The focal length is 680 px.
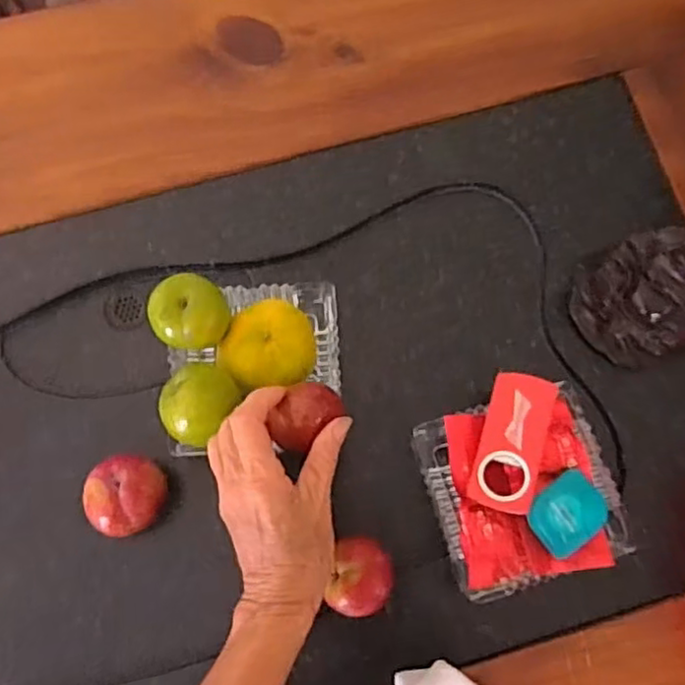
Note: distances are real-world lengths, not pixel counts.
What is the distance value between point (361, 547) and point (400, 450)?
3.35 inches

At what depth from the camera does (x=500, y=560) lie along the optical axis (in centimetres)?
44.1

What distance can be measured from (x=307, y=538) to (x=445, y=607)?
0.520ft

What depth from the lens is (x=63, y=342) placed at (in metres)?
0.523

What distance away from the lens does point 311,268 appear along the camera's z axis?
53.9 cm

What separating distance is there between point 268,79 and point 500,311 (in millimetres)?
272

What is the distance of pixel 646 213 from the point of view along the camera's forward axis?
1.766 feet

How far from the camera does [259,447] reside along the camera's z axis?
386 millimetres

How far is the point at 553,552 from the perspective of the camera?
0.433 metres

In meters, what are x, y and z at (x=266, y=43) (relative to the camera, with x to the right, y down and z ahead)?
(-0.065, -0.253, 0.573)

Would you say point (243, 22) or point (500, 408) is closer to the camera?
point (500, 408)

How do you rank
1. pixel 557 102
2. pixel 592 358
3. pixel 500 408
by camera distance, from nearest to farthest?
pixel 500 408 < pixel 592 358 < pixel 557 102

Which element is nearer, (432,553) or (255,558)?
(255,558)

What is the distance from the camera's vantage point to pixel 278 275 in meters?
0.535

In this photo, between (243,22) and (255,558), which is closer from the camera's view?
(255,558)

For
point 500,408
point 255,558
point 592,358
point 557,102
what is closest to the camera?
point 255,558

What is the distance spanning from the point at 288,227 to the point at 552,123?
23.4 centimetres

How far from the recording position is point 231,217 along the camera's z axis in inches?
21.14

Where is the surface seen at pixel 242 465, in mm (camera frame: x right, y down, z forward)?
(-57, 70, 388)

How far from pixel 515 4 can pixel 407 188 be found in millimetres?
210

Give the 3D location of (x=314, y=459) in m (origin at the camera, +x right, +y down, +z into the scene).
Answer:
(-0.017, 0.071, 0.414)

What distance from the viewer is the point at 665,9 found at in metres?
0.599

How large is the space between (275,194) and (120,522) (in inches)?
10.66
